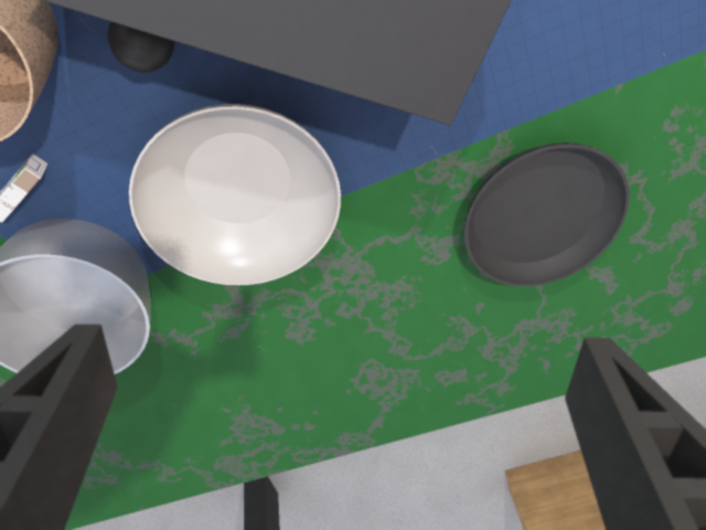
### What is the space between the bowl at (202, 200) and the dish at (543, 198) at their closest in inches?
5

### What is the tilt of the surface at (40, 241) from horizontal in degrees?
84

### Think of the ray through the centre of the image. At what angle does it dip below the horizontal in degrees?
52

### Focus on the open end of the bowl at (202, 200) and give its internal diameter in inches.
6

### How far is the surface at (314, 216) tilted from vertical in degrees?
46

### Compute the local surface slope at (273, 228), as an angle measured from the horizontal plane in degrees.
31

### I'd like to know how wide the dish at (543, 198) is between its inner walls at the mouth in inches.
6

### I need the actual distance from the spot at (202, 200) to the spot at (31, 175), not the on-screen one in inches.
5

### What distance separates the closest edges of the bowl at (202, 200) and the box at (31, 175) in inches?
3

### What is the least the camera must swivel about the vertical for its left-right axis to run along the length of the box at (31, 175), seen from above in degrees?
43

